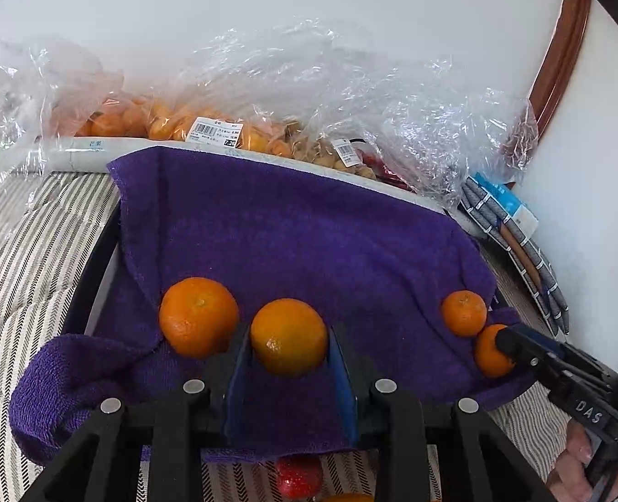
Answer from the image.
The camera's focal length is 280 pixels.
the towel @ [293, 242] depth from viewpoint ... 217 mm.
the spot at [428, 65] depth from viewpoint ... 271 mm.
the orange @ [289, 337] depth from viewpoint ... 105 mm.
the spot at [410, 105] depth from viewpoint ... 327 mm.
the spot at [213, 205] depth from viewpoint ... 208 mm.
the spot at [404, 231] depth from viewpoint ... 280 mm.
